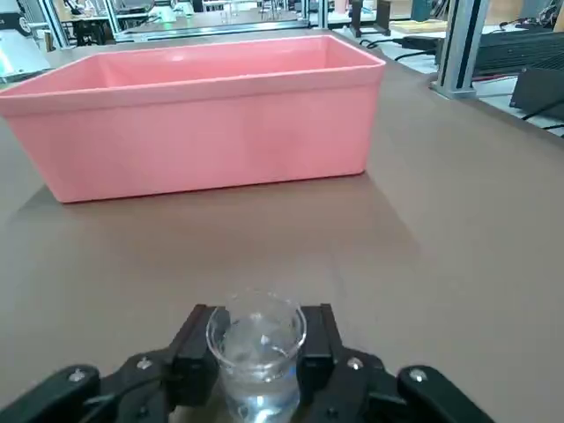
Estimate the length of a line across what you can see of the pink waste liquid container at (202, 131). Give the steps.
Physical span ≈ 30.0 cm
Edge pixels: (15, 133), (376, 101)
Span in the image = √((376 - 15)² + (133 - 101)²) = 362 px
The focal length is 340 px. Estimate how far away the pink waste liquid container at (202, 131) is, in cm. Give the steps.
Distance from the camera = focal length × physical span / span in the image = 340 × 30.0 / 362 = 28.2 cm
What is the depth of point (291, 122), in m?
0.292
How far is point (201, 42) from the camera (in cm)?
130.2
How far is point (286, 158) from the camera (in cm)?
31.4
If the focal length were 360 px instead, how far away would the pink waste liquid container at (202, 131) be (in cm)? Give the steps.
Distance from the camera = focal length × physical span / span in the image = 360 × 30.0 / 362 = 29.8 cm
